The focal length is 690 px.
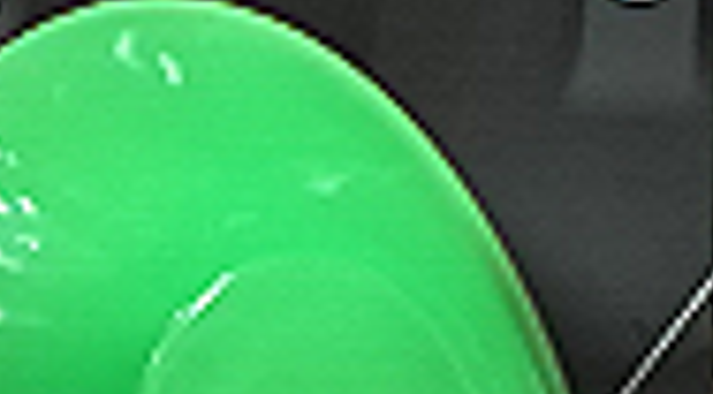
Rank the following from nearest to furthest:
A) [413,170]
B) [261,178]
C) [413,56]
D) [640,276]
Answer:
[413,170], [261,178], [640,276], [413,56]

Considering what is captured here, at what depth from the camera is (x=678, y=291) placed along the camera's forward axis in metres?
0.36

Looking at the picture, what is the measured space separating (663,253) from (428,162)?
0.29 meters

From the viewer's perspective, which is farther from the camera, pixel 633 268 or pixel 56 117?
pixel 633 268

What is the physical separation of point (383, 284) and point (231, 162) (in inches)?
1.92

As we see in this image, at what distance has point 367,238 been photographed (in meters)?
0.16

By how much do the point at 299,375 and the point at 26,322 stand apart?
0.08 m

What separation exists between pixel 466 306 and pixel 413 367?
32 millimetres

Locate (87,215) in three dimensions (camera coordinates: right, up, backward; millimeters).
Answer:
(-70, -5, -188)

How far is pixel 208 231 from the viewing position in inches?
7.33

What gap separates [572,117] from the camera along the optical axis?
40.8cm

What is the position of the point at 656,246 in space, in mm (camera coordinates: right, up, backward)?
(170, -28, -374)

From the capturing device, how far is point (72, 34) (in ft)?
0.55

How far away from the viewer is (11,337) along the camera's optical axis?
0.19 meters

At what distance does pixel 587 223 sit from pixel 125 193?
28.3 cm

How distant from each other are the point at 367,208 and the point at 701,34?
1.070 feet

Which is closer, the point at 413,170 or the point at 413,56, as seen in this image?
the point at 413,170

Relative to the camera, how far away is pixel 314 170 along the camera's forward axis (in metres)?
0.16

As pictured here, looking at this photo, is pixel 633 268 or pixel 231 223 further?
pixel 633 268

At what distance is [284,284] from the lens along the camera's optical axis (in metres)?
0.18

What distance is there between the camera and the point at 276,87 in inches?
6.01

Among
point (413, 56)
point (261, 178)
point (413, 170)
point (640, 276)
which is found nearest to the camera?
point (413, 170)

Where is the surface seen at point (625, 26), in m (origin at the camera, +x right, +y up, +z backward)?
(0.164, 0.104, -0.407)
